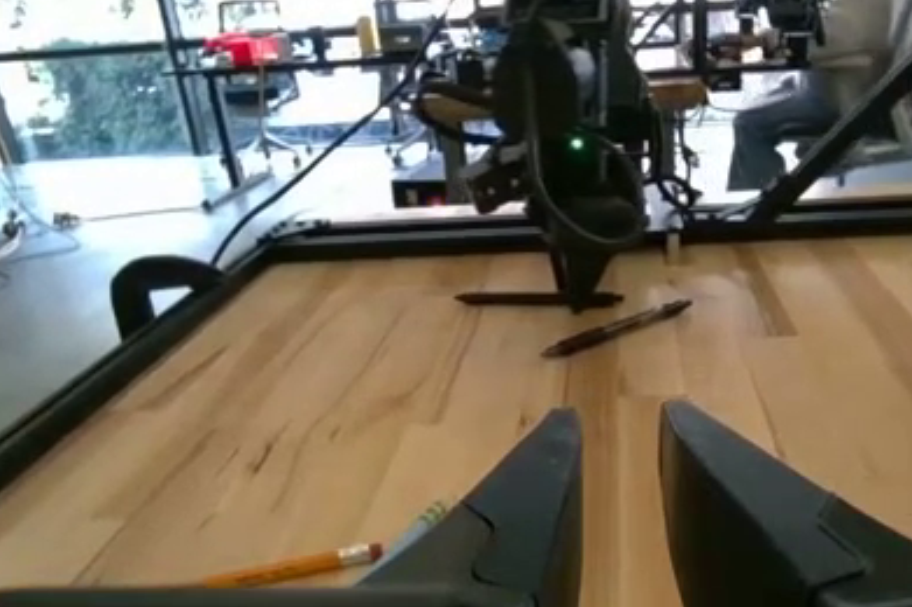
the orange pencil at column 283, row 568 left/right of gripper: left
wrist cam up-down from the gripper axis to the orange pencil at column 283, row 568: 18.0 cm down
the orange pencil at column 283, row 568 distance along gripper axis: 19.3 cm
